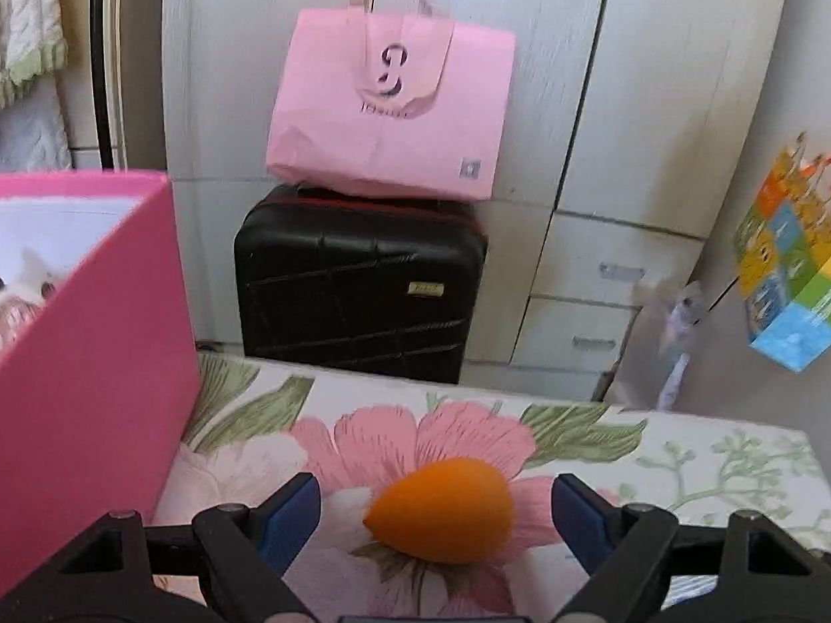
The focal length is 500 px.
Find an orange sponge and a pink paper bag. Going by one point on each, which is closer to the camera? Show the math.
Orange sponge: at (450, 512), depth ≈ 16.8 cm
Pink paper bag: at (387, 106), depth ≈ 60.4 cm
Depths: 16.8 < 60.4
Closer: orange sponge
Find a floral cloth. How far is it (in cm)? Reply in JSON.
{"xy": [261, 425], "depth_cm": 21.8}
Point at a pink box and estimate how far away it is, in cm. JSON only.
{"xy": [72, 431], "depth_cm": 11.3}
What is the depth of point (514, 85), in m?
0.69
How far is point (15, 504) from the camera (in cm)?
8.5
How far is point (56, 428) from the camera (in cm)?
10.5
